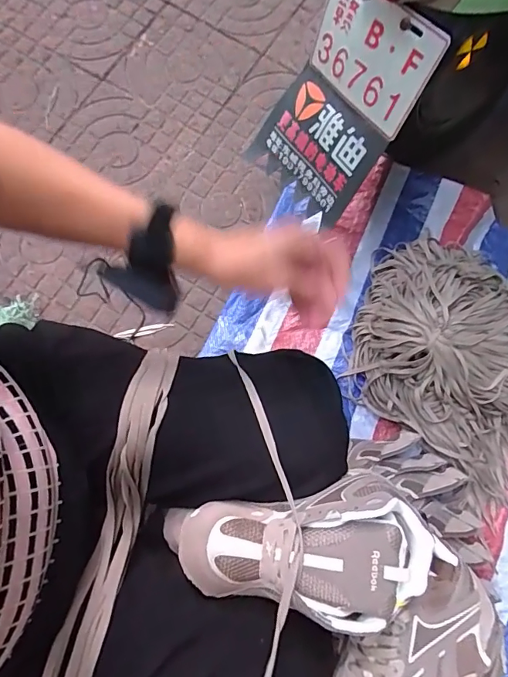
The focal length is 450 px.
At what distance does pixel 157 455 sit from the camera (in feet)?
1.422

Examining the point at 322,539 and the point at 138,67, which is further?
the point at 138,67

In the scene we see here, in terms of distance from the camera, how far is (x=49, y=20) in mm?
981

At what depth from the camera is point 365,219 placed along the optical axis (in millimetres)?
925

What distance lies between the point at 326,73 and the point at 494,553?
82.6 centimetres

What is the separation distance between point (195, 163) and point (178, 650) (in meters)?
0.840

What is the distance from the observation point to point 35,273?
33.75 inches

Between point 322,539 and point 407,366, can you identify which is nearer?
point 322,539

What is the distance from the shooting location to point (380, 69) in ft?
2.130

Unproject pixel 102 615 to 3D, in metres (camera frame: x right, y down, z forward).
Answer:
(-0.141, 0.258, 0.414)

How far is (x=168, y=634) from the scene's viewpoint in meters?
0.409

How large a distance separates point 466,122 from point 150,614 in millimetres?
979

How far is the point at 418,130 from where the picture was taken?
0.918 m

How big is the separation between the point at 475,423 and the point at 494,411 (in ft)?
0.129

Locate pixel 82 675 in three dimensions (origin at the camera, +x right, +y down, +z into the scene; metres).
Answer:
(-0.148, 0.292, 0.384)

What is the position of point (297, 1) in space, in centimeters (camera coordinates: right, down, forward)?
(10.0, -77.0, 106.5)

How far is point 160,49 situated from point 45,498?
99.6cm

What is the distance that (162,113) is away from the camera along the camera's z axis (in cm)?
96.3

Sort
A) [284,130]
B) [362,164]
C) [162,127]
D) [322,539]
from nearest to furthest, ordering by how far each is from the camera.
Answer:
[322,539]
[362,164]
[284,130]
[162,127]

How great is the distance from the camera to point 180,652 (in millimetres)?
399

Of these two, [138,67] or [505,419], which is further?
[138,67]

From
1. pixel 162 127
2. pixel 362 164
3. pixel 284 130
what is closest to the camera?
pixel 362 164

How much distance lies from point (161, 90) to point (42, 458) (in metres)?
0.872
